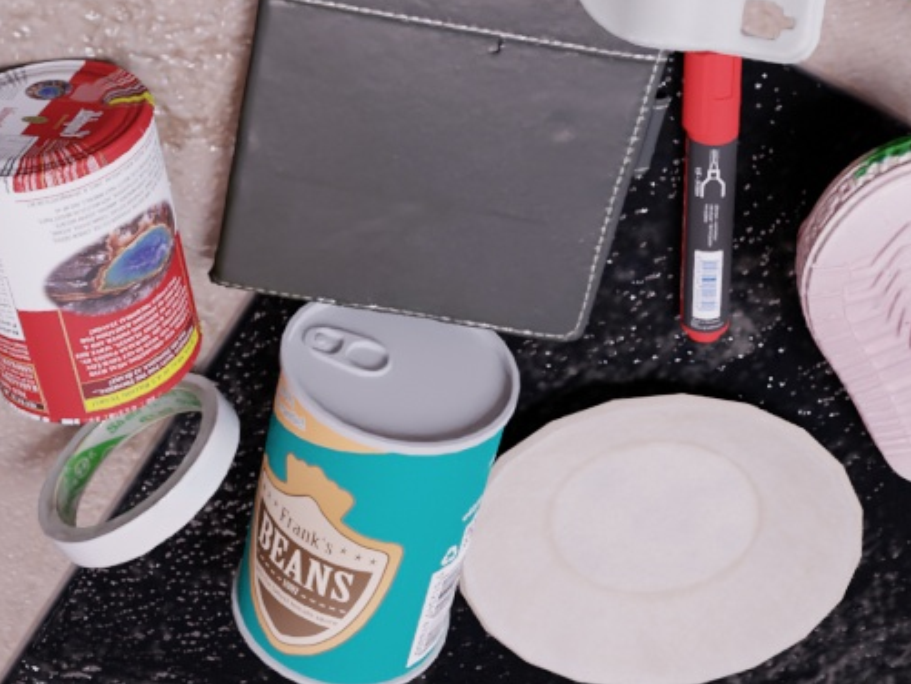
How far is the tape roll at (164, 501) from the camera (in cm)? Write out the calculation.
Edge pixels: (47, 537), (234, 408)
Real size across the view ≈ 9.7 cm
Apparent size = √((234 - 47)² + (537 - 408)²) = 227 px
Focal length ≈ 1670 px
Depth = focal length · real size / apparent size = 1670 · 9.7 / 227 = 71.4 cm
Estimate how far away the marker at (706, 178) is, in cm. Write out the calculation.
Edge pixels: (711, 54), (709, 341)
Real size across the view ≈ 11.9 cm
Apparent size = √((711 - 709)² + (341 - 54)²) = 287 px
Depth = focal length · real size / apparent size = 1670 · 11.9 / 287 = 69.2 cm
